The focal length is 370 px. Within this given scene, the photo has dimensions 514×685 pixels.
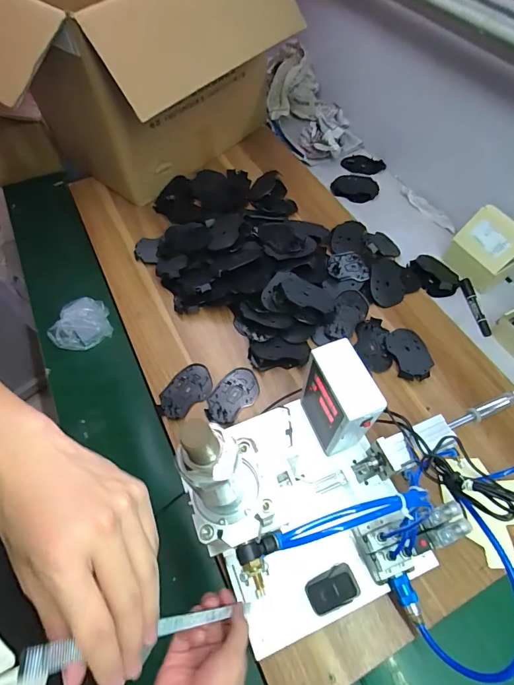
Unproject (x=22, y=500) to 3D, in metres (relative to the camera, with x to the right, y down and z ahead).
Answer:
(-0.140, 0.095, 0.224)

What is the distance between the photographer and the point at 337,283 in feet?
2.628

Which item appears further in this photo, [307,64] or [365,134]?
[365,134]

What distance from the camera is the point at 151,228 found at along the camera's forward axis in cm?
89.8

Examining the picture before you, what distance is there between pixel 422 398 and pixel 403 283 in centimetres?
27.5

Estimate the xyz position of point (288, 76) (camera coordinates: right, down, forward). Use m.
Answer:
(0.094, -0.798, 1.123)

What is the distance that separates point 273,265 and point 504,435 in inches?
20.64

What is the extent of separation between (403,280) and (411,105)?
0.836 m

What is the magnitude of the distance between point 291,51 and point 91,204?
791 millimetres

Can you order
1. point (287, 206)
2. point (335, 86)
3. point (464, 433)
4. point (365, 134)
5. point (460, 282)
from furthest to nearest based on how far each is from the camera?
point (365, 134) → point (335, 86) → point (287, 206) → point (460, 282) → point (464, 433)

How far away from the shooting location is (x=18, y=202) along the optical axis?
1045 millimetres

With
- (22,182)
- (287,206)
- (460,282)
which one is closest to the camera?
(460,282)

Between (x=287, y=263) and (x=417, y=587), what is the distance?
604 millimetres

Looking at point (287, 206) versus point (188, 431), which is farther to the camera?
point (287, 206)

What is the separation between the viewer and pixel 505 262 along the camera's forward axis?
2.564 ft

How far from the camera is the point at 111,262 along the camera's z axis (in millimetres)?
878

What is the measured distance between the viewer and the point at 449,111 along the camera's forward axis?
1.256m

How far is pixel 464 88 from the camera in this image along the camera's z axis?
1.150 metres

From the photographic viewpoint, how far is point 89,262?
898 millimetres

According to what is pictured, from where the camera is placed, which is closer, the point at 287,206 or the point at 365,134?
the point at 287,206

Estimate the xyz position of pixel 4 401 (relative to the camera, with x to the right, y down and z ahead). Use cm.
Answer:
(-18.5, 4.3, 27.4)

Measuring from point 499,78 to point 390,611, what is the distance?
1370 mm

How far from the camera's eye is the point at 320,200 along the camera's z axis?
1.007 meters
